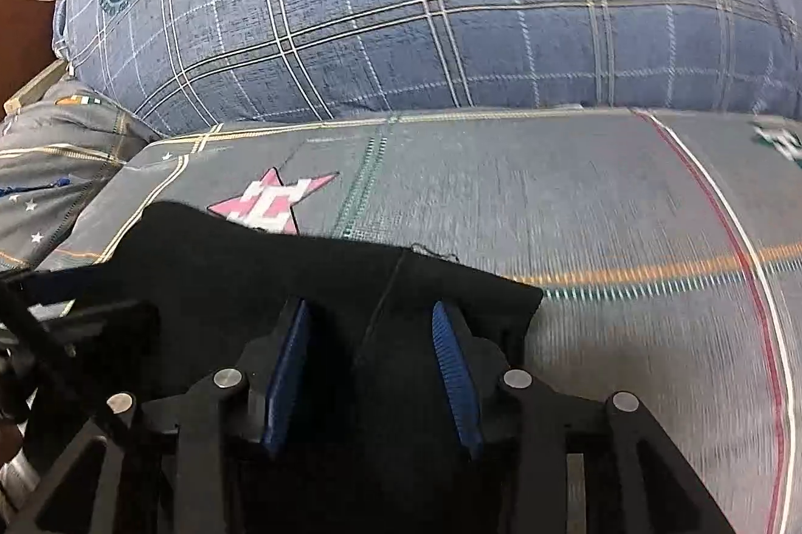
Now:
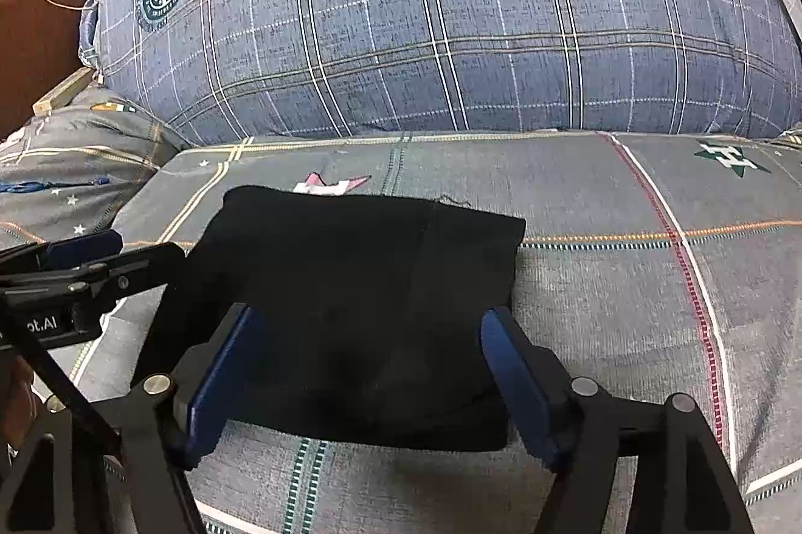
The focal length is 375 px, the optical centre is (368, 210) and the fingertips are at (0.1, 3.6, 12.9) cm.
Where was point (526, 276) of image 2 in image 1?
[548, 341]
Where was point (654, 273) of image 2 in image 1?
[724, 325]
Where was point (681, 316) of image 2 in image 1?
[754, 391]
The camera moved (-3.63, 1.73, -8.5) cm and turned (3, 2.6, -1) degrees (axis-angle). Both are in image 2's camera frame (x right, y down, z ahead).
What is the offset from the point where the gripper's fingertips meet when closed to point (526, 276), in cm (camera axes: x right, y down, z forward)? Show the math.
Match in image 1: (548, 341)
Lens distortion: large, but it has little effect on this depth
Without the rotation = (548, 341) rotated by (-3, -2.6, 1) degrees = (528, 364)
Disparity in y = 364 - 276 = 88 px
Pixels from centre = 364 - 210 = 154 px
Depth = (focal length * move down - pixels from centre * move ahead) / disparity = (375 * 1.73 - 154 * (-8.5)) / 88 = (648.75 - (-1309)) / 88 = 1957.75 / 88 = 22.2 cm
Right of the camera: about 10.1 cm
Down from the camera: about 4.3 cm
From the fingertips = (right, down, depth) - fingertips = (10.1, 4.3, 22.2) - (0.1, 3.6, 12.9) = (10.0, 0.7, 9.3) cm
Would the fingertips close on that exact spot? no
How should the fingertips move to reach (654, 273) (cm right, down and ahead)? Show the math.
Match in image 1: (724, 325)
Lens distortion: too large to triangulate
Depth: about 19.6 cm
Right of the camera: about 19.3 cm
Down from the camera: about 4.3 cm
From the fingertips = (right, down, depth) - fingertips = (19.3, 4.3, 19.6) - (0.1, 3.6, 12.9) = (19.2, 0.7, 6.7) cm
Would the fingertips close on that exact spot? no
